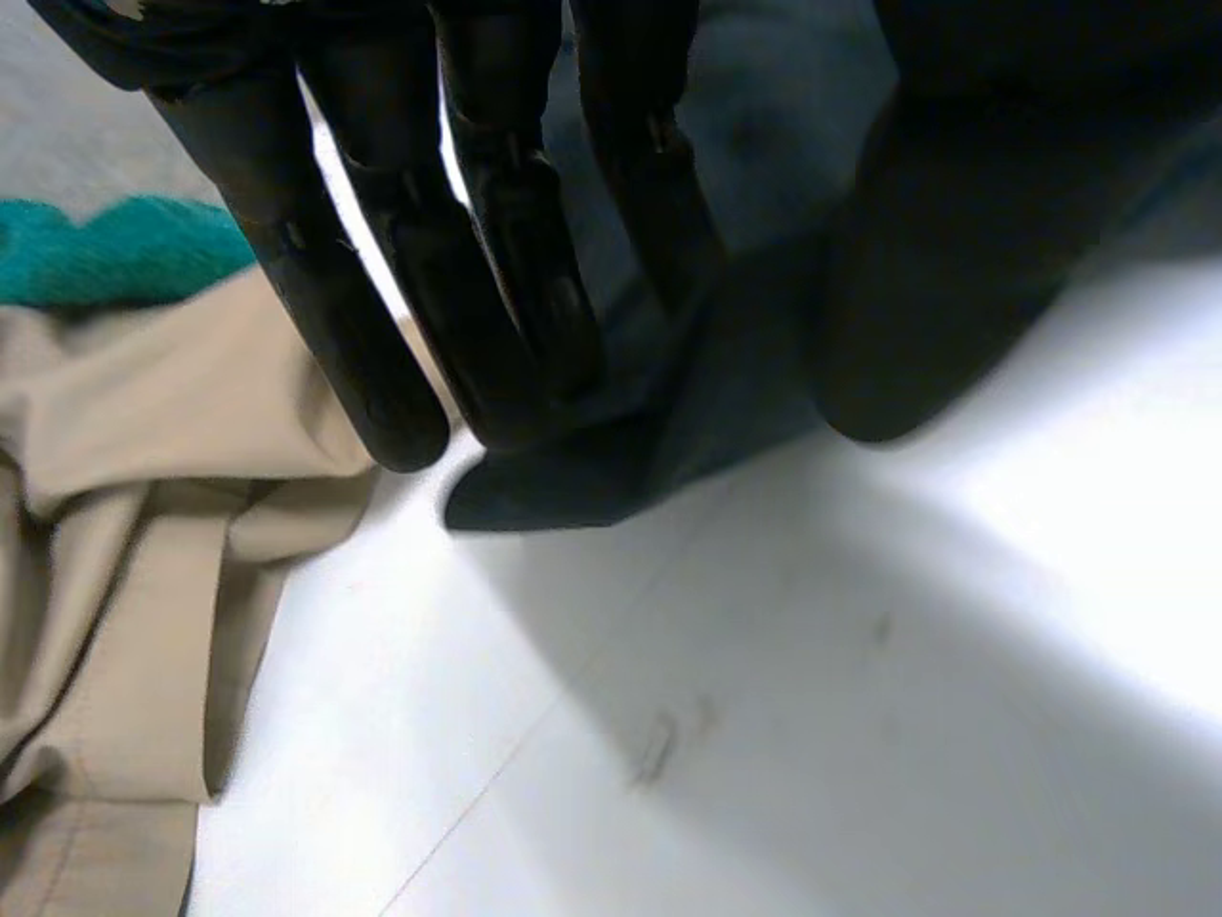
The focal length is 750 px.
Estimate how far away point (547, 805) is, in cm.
20.2
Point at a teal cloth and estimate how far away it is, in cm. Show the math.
Position in the image: (149, 249)
Edges: (124, 199), (127, 306)
Apparent size = sqrt((127 - 124)^2 + (306 - 199)^2) = 107 px
Physical size ≈ 3.9 cm
Distance = focal length * physical size / apparent size = 750 * 3.9 / 107 = 27.3 cm
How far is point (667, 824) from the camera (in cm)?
18.6
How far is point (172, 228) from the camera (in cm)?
27.6
